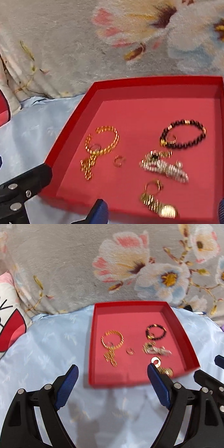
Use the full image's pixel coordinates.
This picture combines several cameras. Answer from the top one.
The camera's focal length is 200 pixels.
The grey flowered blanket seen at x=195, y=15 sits 11.6 inches from the camera.
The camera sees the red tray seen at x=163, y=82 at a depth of 13.6 inches.
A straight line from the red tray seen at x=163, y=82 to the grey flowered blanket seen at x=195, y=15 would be 5.3 inches long.
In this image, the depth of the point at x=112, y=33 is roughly 15.2 inches.
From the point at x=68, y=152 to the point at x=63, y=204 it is 4.0 inches.
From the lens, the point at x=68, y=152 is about 12.6 inches away.
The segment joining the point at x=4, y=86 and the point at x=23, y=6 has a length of 9.7 inches.
